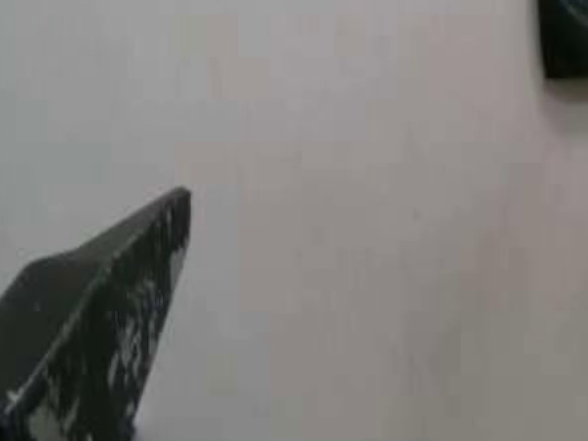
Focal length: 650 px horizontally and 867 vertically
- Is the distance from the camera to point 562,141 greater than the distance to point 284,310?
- nope
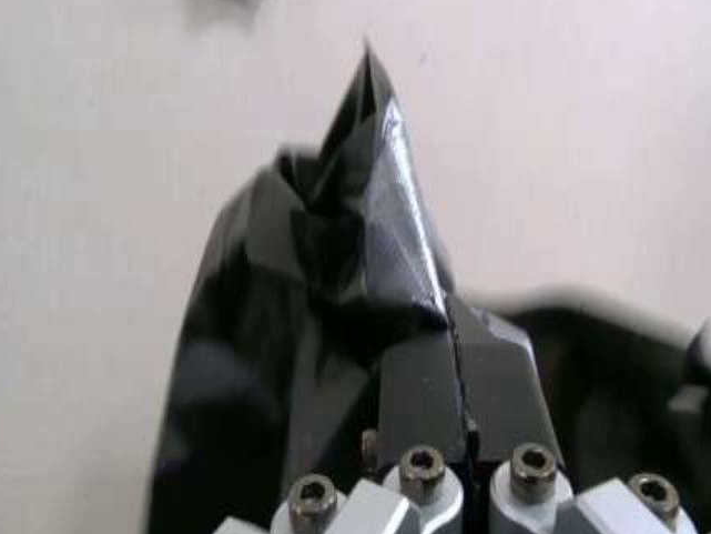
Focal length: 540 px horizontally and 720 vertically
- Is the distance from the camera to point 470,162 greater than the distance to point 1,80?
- yep
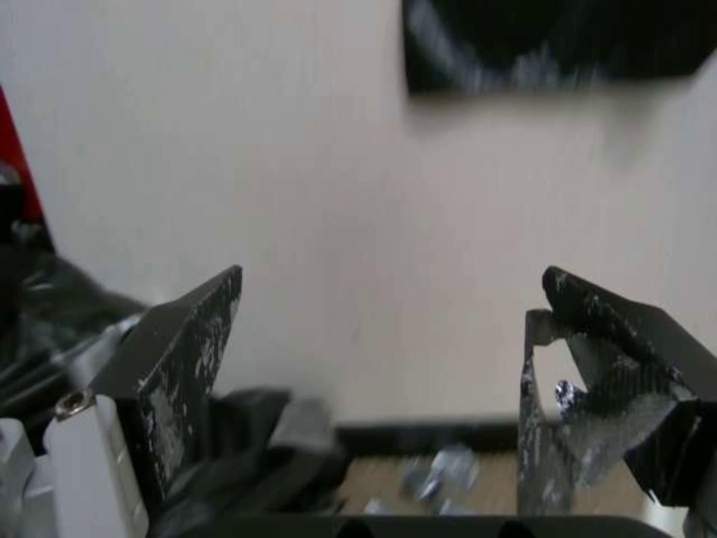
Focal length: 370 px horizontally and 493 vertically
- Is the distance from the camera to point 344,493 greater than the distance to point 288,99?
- yep
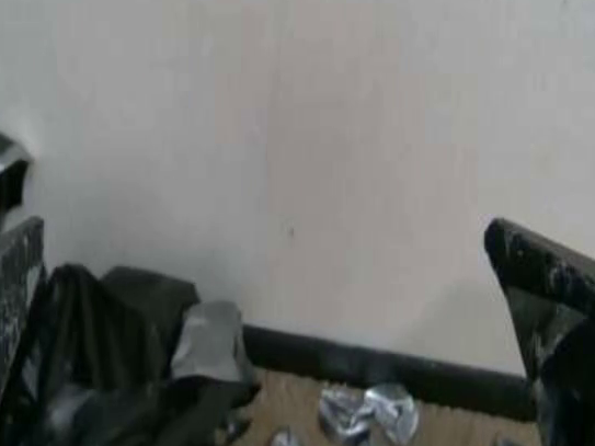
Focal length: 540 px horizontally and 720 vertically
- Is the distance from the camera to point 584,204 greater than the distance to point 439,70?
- yep
